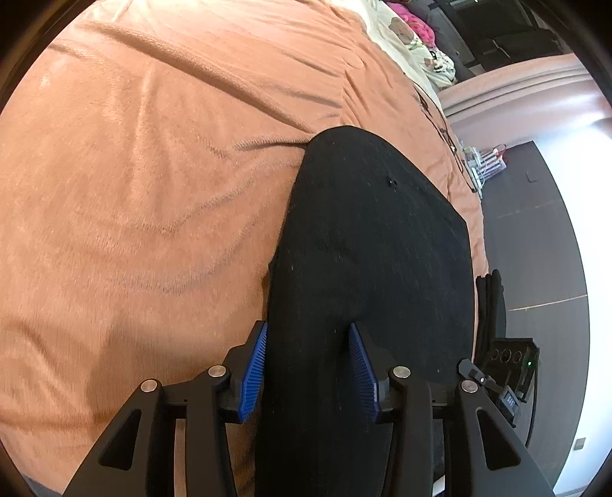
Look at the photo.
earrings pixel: not in this picture
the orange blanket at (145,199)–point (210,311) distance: 2.6 in
